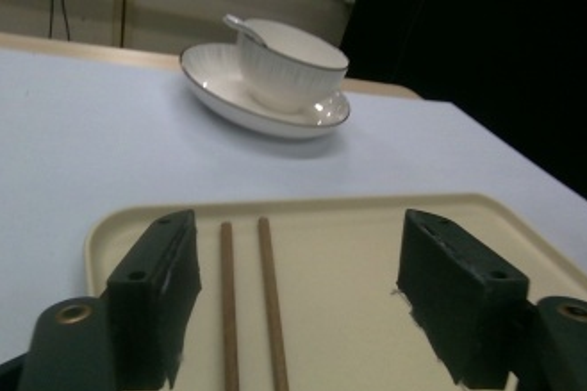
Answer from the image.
Can you tell me whether the plate at [207, 58] or the bowl at [291, 66] is closer to the camera?
bowl
need width of the bowl at [291, 66]
Report lengths in inches. Number only.
3.9
what depth is the chopstick at [263, 225] at
Report lengths in inches. Number only.
10.3
Distance of the tray at [368, 377] from the lens? Report lengths in inches. Number only.
8.0
